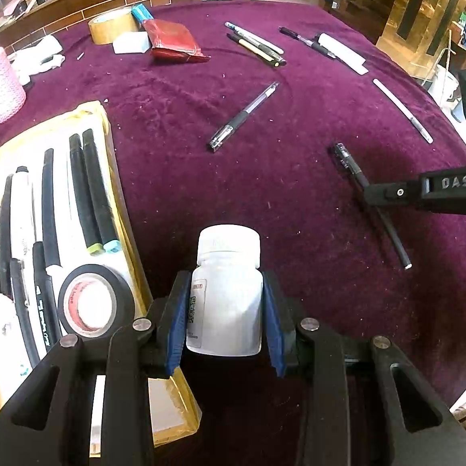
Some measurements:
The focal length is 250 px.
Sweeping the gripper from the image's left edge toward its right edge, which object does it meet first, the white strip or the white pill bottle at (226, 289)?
the white pill bottle
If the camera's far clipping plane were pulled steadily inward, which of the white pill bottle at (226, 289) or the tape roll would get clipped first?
the tape roll
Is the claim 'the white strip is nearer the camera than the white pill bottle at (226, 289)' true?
no
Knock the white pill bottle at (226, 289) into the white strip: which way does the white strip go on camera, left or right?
right
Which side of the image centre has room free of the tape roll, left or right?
right
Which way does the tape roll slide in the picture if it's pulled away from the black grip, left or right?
left
